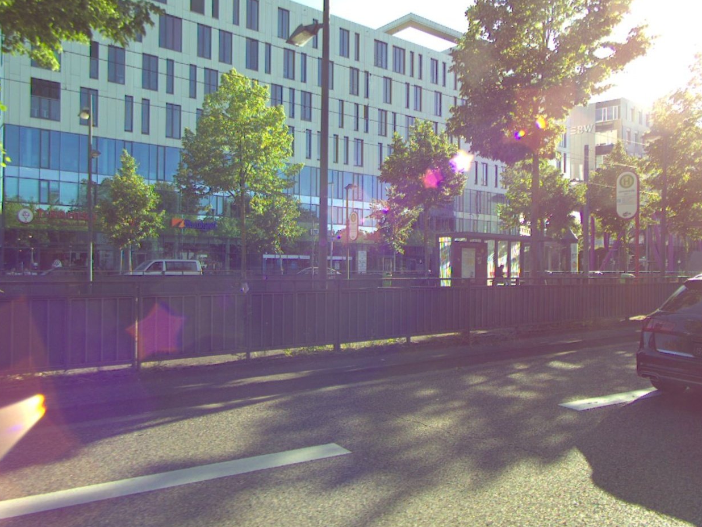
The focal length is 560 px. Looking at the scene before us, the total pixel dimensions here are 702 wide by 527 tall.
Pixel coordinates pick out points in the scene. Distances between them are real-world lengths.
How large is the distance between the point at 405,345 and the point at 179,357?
3492 millimetres

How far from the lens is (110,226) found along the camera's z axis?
27975 mm

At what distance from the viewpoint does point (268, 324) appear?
277 inches

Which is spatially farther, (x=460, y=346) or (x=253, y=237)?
(x=253, y=237)

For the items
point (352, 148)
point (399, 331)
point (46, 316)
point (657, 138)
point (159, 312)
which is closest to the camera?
point (46, 316)

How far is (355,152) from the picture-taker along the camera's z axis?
57.8m

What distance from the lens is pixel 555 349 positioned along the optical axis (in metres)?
10.0

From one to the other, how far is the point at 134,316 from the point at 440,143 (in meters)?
21.7

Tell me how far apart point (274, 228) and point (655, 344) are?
29.9 meters

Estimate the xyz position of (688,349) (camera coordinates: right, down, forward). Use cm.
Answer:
(308, 76, 555)

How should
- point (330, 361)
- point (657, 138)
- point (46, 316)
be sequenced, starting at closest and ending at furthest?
point (46, 316)
point (330, 361)
point (657, 138)

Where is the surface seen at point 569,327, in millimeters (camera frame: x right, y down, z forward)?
(4290, 1219, 11666)

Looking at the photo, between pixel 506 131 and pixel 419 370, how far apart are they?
5502 millimetres

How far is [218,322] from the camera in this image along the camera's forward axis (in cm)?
660

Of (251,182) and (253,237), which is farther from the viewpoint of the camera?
(253,237)

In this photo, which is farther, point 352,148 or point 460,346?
point 352,148

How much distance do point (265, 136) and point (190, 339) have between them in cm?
1339

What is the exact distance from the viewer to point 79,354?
546 centimetres

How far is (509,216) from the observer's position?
3355cm

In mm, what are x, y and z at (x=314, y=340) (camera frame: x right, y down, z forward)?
(-506, 1002, 7544)

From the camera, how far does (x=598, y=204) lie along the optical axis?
127 feet

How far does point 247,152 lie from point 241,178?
1660 millimetres

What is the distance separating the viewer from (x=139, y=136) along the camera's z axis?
42.2 m
